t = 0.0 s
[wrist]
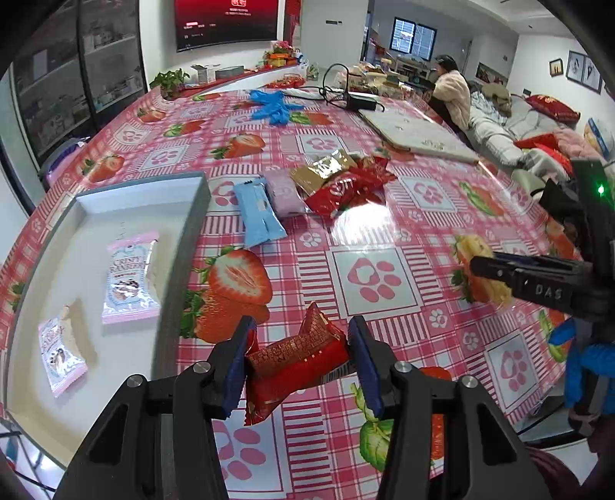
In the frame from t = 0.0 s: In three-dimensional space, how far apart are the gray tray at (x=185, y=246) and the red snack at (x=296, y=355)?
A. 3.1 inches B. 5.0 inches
B. 5.0 inches
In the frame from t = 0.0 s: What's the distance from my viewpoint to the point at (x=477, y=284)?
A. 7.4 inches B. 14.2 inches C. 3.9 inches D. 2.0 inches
A. 7.4 inches
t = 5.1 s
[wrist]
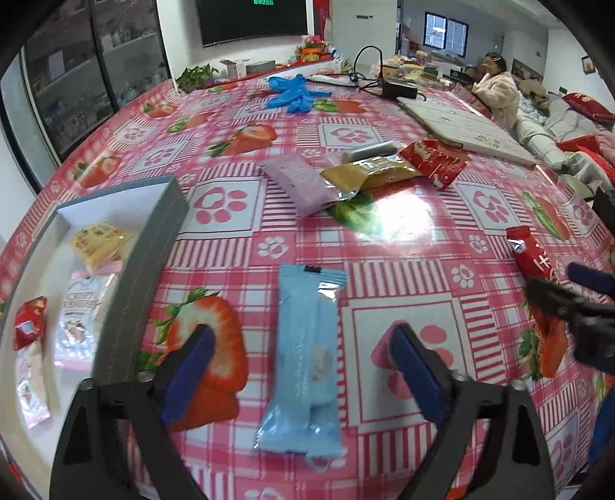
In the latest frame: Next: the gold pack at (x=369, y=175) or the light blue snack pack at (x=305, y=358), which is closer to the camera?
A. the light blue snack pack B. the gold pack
A. the light blue snack pack
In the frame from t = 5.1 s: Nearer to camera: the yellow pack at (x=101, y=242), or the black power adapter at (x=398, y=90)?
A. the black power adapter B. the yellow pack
B. the yellow pack
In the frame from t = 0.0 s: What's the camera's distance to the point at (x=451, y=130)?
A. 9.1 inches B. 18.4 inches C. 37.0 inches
B. 18.4 inches
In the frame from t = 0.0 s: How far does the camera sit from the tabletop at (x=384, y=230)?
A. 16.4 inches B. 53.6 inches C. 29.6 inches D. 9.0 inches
D. 9.0 inches
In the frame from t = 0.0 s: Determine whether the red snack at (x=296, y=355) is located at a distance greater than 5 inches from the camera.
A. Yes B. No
B. No
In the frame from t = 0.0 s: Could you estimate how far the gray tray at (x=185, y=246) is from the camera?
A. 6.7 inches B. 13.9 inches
A. 6.7 inches
